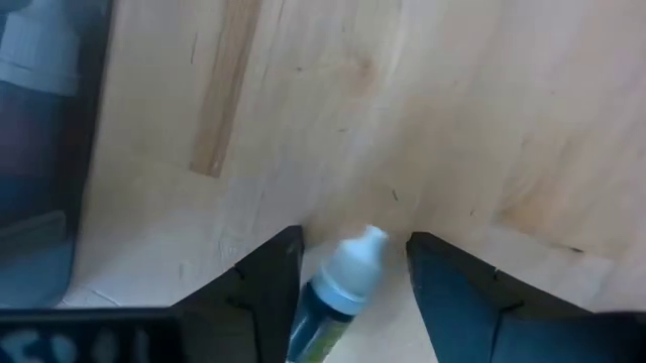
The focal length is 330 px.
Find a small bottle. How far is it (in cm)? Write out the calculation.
Position in the image: (339, 288)
Opposite edges: (313, 278), (357, 313)
Size in the image = sqrt((357 - 313)**2 + (313 - 278)**2) = 56 px
Actual size ~ 1.8 cm
Distance from the camera = focal length * actual size / size in the image = 330 * 1.8 / 56 = 10.6 cm
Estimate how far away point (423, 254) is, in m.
0.091
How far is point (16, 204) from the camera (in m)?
0.094
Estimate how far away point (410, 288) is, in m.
0.113
